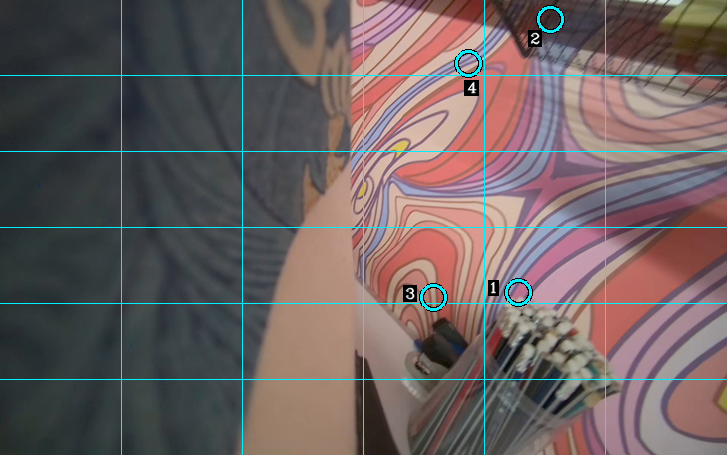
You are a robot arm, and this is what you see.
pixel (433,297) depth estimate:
16.6 inches
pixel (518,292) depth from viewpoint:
13.5 inches
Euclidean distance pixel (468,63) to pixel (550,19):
3.7 inches
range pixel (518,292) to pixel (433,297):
4.8 inches
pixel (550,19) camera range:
11.7 inches
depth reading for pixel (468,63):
14.5 inches
